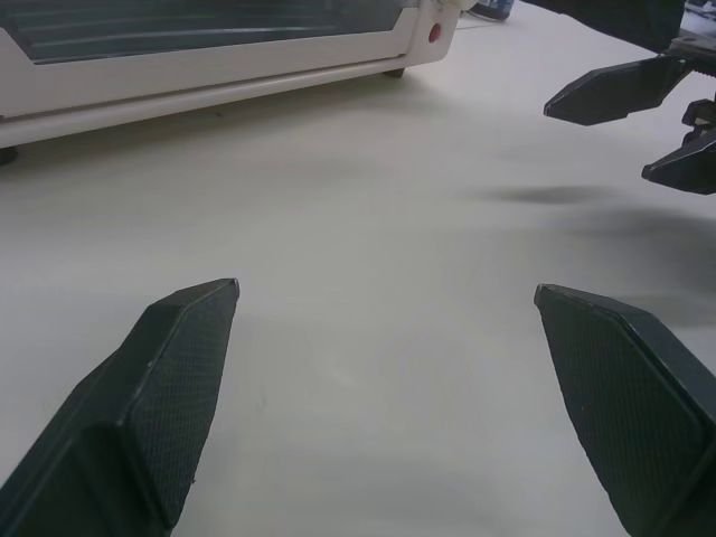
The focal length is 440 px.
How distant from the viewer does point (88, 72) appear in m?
0.172

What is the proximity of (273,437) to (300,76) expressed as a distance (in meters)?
0.206

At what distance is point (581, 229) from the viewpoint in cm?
22.0

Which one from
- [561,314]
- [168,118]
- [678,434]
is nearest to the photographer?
[678,434]

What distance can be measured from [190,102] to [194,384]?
175 mm

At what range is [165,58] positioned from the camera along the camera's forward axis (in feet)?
0.627

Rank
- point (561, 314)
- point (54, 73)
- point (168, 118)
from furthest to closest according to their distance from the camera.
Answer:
point (168, 118), point (54, 73), point (561, 314)

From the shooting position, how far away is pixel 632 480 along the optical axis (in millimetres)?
67

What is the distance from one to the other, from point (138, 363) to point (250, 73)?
0.651 ft

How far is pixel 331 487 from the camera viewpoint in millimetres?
110

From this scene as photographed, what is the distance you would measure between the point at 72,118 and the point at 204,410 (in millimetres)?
158

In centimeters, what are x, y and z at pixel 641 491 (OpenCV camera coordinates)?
(4.2, 3.3, 6.5)

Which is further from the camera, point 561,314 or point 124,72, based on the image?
point 124,72

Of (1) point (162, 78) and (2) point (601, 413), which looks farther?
(1) point (162, 78)

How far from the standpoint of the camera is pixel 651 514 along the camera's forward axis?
0.063m

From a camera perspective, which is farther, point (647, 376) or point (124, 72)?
point (124, 72)

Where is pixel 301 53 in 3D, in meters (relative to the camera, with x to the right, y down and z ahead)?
(-0.031, -0.120, 0.241)

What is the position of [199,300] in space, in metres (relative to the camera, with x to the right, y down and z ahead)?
(-0.029, 0.005, 0.080)

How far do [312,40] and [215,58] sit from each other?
0.061 m

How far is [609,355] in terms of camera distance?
7.4 cm

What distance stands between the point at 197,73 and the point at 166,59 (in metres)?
0.016

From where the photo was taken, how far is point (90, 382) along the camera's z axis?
6.3 centimetres

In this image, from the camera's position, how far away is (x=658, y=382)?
0.064m
